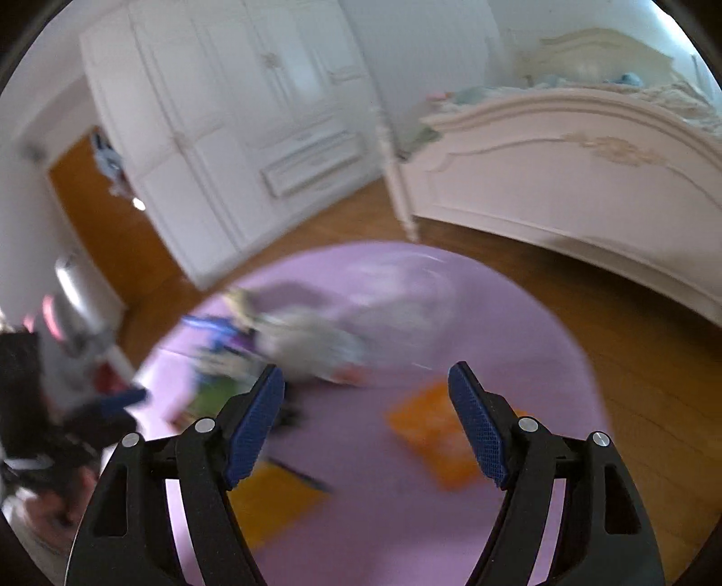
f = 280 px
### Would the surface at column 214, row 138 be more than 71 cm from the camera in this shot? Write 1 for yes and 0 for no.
1

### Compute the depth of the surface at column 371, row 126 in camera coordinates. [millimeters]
I'd say 2227 mm.

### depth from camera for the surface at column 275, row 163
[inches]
It's about 74.1 in away.

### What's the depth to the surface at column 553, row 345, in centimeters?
Around 18.4 cm.

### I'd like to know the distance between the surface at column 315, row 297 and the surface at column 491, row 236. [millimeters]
Just about 1161 mm.

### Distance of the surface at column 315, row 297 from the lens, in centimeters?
Looks like 34.1 cm.

